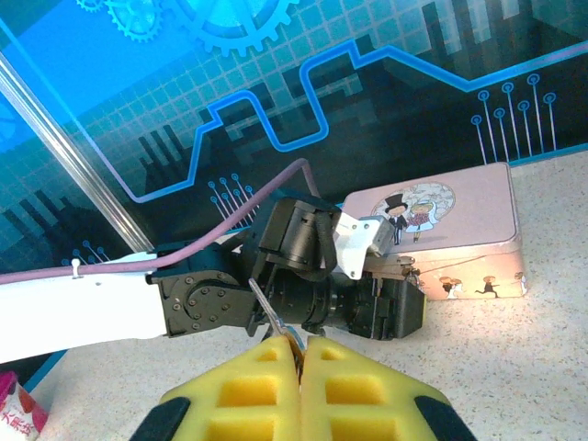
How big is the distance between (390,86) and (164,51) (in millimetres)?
458

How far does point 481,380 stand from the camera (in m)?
0.356

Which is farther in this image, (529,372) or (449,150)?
(449,150)

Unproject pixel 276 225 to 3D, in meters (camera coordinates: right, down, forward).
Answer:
(-0.016, 0.001, 0.299)

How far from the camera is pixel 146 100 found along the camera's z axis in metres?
0.806

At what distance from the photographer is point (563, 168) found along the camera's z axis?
0.560m

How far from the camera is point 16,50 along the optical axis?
82.1 centimetres

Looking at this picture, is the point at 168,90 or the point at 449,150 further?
the point at 168,90

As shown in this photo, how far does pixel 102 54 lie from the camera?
0.771m

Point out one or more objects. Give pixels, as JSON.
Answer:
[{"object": "key", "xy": [273, 315]}]

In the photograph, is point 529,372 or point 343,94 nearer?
point 529,372

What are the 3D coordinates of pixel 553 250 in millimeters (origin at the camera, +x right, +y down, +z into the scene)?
(323, 33, 445)

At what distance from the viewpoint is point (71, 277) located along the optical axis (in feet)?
0.850

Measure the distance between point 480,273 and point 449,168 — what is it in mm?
348

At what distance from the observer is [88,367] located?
2.267 feet

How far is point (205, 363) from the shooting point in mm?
555

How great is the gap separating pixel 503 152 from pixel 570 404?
47.4cm

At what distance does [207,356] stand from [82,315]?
0.335 meters
